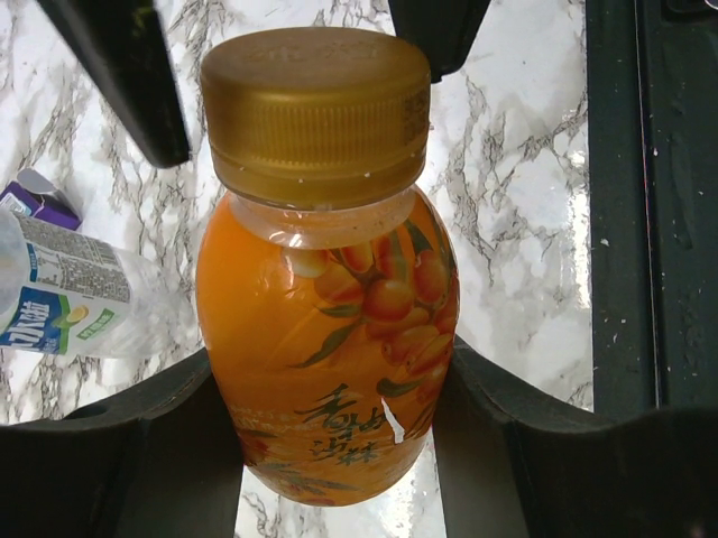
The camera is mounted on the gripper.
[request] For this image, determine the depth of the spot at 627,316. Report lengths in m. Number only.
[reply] 0.27
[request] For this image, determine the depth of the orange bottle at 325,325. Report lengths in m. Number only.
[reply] 0.08
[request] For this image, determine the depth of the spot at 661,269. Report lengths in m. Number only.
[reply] 0.27
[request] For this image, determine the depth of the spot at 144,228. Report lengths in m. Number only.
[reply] 0.37
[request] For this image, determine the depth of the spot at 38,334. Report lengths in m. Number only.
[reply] 0.23
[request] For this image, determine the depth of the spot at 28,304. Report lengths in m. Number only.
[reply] 0.21
